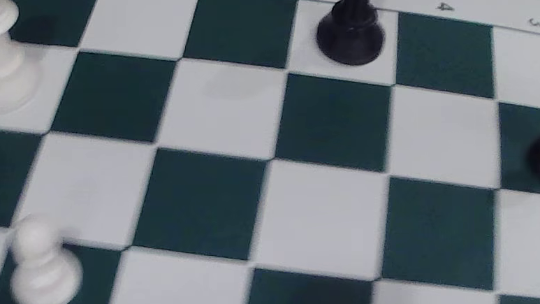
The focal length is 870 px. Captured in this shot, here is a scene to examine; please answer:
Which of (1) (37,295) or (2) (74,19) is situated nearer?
(1) (37,295)

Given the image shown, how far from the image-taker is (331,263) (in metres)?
0.23

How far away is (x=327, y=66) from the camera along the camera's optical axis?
0.875ft

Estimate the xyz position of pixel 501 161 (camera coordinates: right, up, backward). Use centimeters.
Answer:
(7.0, -0.2, -25.3)

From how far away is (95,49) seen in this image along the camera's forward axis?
266mm

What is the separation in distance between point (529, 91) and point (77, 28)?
147 mm

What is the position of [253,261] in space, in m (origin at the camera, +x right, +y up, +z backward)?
(-0.004, -0.029, -0.231)

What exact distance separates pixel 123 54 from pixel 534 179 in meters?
0.13

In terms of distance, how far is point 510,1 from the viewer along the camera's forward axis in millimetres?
289

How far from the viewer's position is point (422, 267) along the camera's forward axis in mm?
232

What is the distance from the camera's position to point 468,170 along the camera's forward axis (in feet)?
0.82

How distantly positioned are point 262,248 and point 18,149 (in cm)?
7.8

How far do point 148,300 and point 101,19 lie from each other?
0.10 m

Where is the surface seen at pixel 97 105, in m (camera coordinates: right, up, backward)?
(-0.051, 0.014, -0.255)

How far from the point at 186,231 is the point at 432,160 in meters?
0.07

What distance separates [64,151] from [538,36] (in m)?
0.16

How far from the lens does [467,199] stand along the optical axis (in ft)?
0.81

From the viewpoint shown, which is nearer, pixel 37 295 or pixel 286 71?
pixel 37 295

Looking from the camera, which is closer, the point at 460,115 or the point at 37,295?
the point at 37,295

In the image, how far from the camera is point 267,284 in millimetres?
227

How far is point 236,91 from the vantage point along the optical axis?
26.0cm
